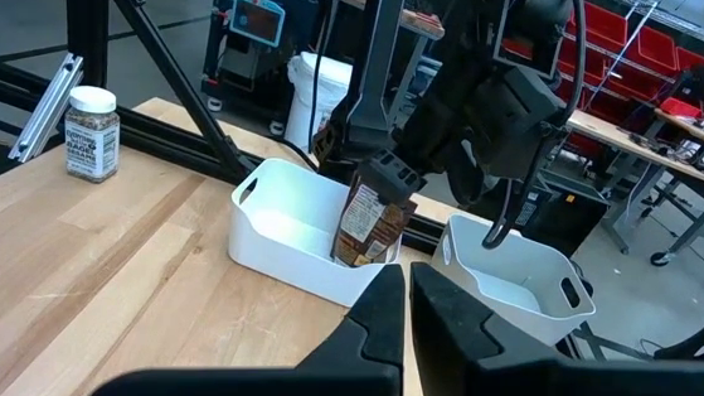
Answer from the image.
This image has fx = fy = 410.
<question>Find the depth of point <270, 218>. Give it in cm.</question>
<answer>Around 56.4 centimeters.</answer>
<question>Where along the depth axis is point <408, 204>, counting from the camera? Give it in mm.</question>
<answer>Roughly 430 millimeters from the viewpoint.</answer>
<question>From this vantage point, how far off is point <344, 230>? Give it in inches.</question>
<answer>The camera is 18.7 inches from point <344, 230>.</answer>
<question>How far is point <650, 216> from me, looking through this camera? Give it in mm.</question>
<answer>4022 millimeters, roughly.</answer>
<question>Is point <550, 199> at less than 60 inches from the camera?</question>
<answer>No.</answer>
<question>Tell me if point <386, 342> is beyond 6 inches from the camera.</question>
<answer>No.</answer>
